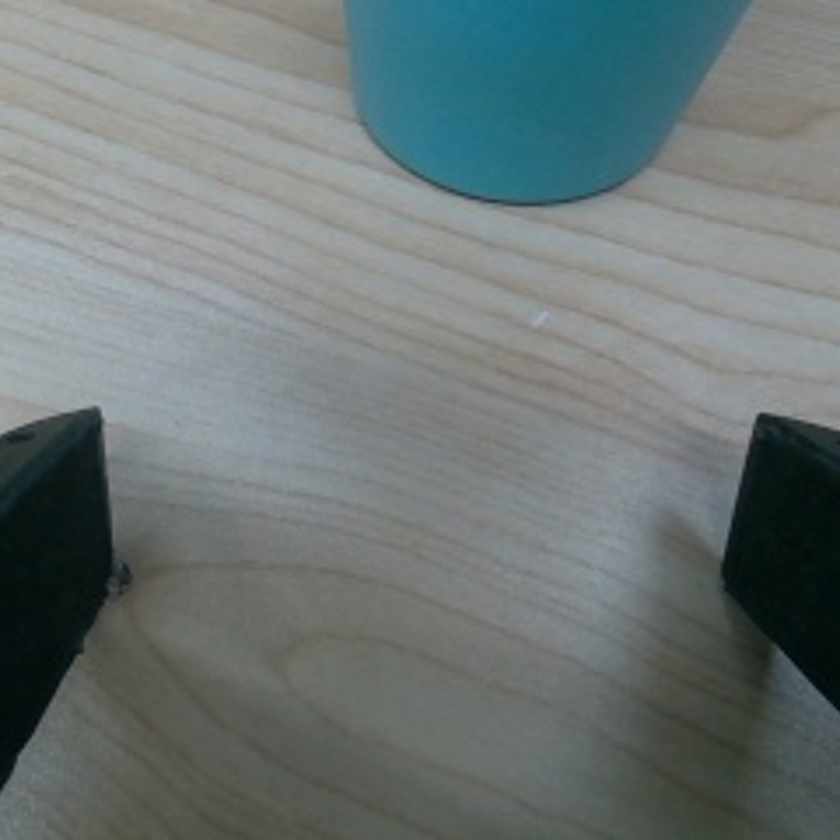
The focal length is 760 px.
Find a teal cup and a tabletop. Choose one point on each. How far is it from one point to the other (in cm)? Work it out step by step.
Teal cup: at (540, 89), depth: about 10.6 cm
Tabletop: at (127, 264), depth: about 12.4 cm
Offset across the image: about 6.6 cm
Depth offset = 12.4 - 10.6 = 1.8 cm
Distance = sqrt(offset across the image^2 + depth offset^2) = sqrt(6.6^2 + 1.8^2) = 6.8 cm
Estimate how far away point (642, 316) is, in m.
0.12
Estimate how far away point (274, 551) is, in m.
0.10
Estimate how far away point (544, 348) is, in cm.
11.6
